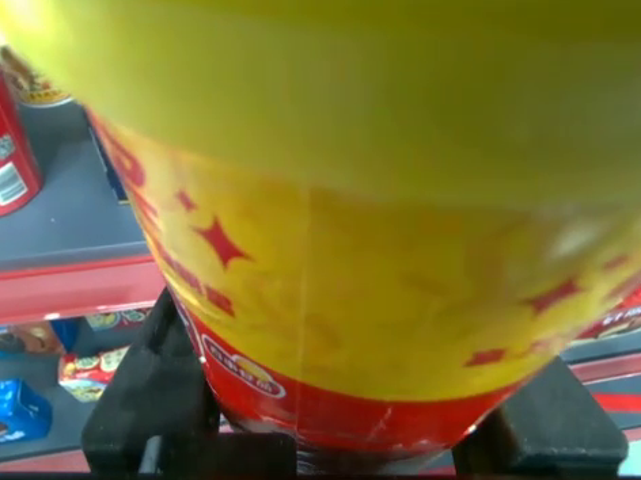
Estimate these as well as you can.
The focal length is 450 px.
Q1. what is distance of point (x=90, y=220) to the camera
Measure in millimeters.
A1. 315 mm

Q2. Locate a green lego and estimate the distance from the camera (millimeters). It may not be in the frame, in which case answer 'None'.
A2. None

Q3. cup visible?
A3. yes

